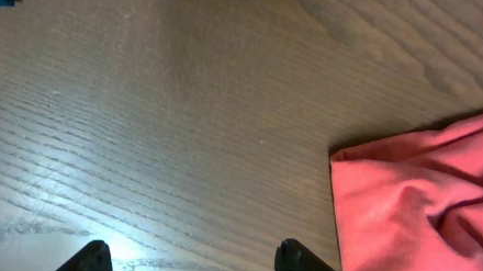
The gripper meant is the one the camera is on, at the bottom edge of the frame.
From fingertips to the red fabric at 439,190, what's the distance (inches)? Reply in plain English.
Measured at the fingertips, my distance to the red fabric at 439,190 is 9 in.

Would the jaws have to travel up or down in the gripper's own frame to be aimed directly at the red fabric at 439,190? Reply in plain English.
In the end effector's frame, pointing straight at the red fabric at 439,190 requires the gripper to move down.

